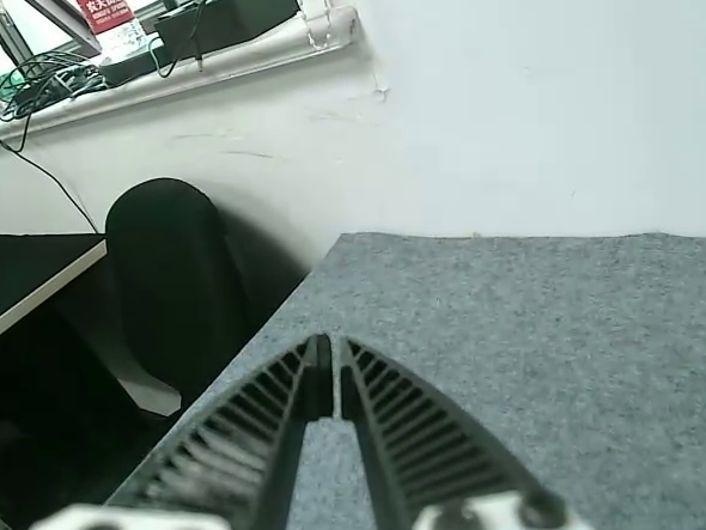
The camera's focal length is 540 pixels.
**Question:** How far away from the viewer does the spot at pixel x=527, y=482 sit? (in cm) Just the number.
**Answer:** 8.3

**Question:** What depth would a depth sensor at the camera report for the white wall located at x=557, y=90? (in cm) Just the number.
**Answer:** 49.4

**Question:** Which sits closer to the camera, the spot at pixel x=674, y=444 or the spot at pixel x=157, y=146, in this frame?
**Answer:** spot at pixel x=674, y=444

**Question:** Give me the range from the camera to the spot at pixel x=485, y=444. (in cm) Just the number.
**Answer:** 9.2

